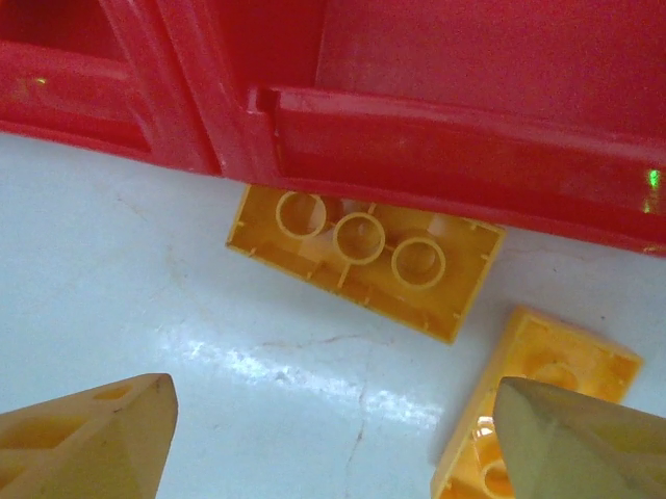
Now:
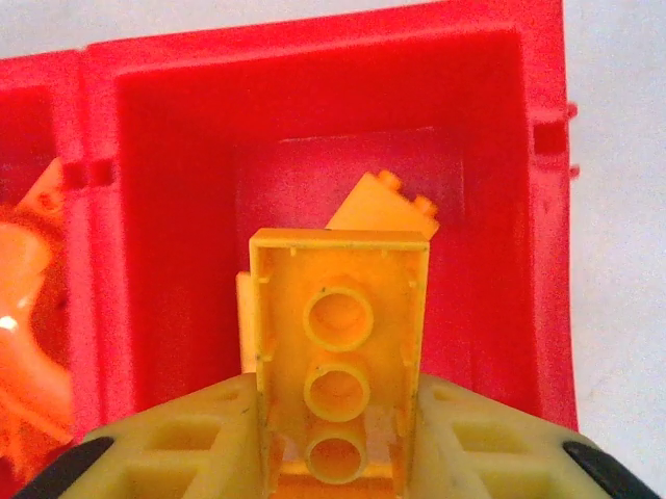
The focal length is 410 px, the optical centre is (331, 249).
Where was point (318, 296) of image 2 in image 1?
moved
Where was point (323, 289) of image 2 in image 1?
moved
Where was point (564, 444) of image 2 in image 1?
on the gripper
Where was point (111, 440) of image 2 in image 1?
on the gripper
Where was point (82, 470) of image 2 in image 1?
on the gripper
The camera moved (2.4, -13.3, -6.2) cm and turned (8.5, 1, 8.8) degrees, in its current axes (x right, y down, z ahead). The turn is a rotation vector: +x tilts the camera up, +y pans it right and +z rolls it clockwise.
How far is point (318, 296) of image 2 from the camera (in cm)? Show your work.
Match in image 1: it moved, so can't triangulate
Depth ≈ 7.5 cm
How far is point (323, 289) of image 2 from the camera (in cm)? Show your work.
Match in image 1: it moved, so can't triangulate
Depth ≈ 7.5 cm
